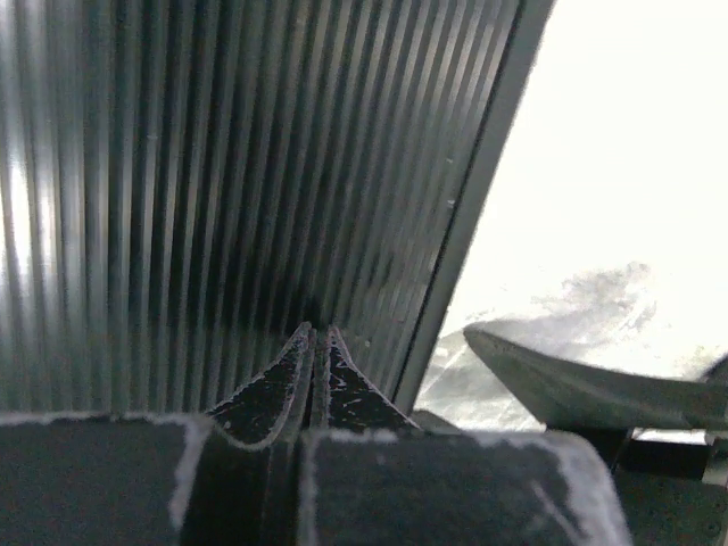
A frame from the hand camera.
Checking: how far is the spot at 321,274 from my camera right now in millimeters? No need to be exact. about 143mm
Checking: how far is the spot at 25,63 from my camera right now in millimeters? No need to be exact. about 93mm
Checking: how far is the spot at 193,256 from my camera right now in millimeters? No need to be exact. about 123mm
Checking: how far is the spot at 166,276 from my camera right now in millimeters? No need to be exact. about 123mm
